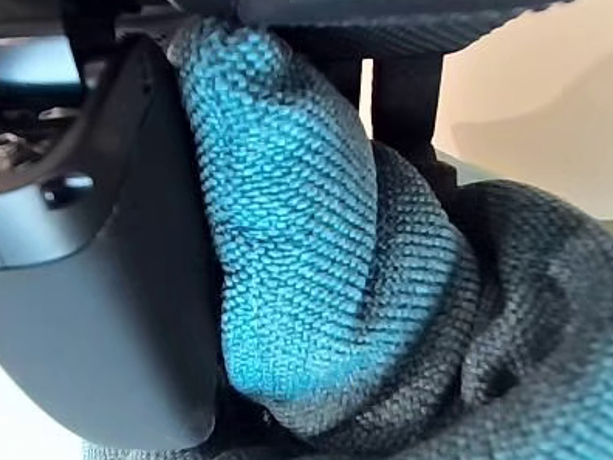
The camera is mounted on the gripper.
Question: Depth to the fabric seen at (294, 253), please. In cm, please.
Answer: about 6.1 centimetres

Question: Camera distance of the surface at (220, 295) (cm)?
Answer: about 6.6 centimetres

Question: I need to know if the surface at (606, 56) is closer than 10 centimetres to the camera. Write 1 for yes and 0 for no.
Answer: 0

